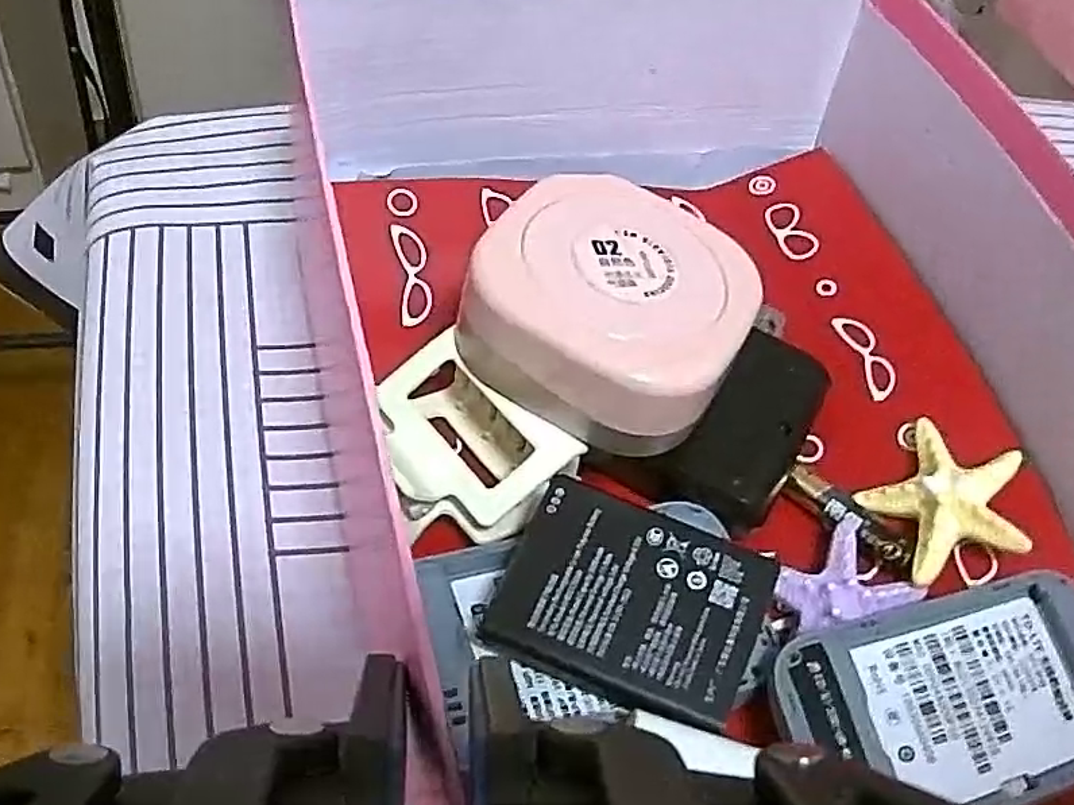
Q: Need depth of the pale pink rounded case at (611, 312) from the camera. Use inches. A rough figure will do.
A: 10 in.
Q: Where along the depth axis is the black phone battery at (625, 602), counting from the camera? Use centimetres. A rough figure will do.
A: 24 cm.
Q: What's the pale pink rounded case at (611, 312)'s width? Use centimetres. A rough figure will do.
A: 7 cm.
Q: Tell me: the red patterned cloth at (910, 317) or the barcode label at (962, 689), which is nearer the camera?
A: The barcode label.
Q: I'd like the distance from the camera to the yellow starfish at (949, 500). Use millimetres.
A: 251 mm.
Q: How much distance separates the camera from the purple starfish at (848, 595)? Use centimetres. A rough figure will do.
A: 24 cm.
